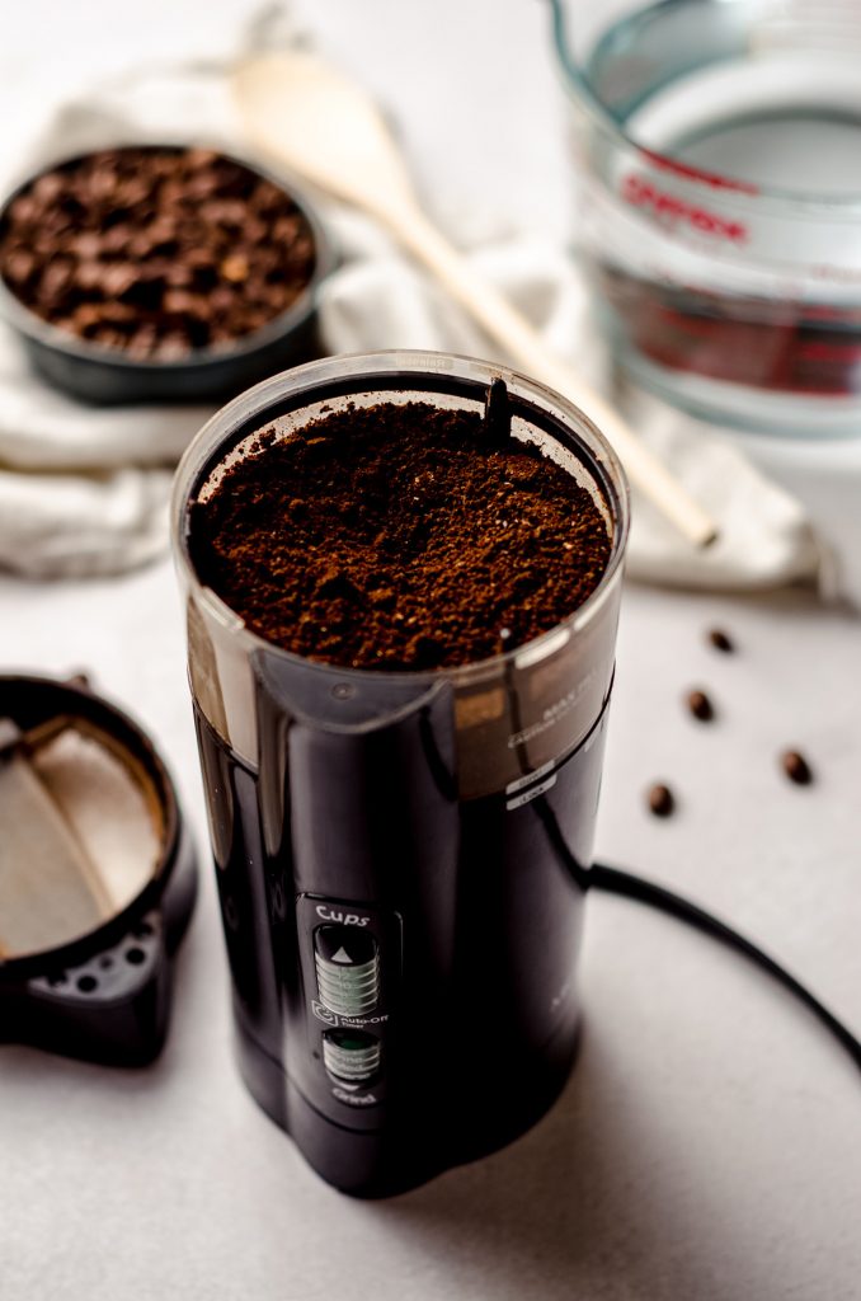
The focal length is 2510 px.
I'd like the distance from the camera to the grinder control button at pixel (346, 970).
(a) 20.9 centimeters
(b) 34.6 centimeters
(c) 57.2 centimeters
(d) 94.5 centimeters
c
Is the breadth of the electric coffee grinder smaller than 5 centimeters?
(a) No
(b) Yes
a
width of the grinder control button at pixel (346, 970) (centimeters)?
1.4 centimeters.
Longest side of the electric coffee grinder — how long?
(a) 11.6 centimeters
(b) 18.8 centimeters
b
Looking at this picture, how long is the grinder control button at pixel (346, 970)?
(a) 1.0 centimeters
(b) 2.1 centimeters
b
